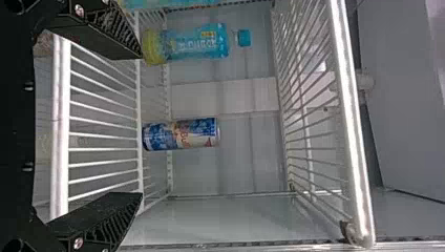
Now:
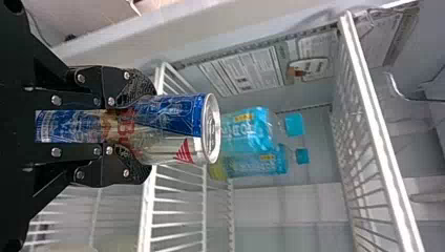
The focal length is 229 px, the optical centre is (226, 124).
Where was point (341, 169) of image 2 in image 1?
[277, 64]
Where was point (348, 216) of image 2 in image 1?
[279, 106]
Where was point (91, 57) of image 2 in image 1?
out of view
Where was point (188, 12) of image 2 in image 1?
out of view
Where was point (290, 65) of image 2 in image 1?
out of view
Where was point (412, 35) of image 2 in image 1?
out of view
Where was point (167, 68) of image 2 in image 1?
out of view
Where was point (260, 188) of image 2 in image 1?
[198, 83]
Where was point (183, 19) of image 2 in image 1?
out of view
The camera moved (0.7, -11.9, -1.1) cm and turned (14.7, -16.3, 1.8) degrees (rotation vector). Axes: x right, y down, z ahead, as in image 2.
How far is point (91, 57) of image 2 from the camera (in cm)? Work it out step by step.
In image 1: out of view, so can't triangulate
Depth by eye ≈ 39.4 cm
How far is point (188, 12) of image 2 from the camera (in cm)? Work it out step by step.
In image 1: out of view, so can't triangulate
Depth by eye ≈ 31.7 cm
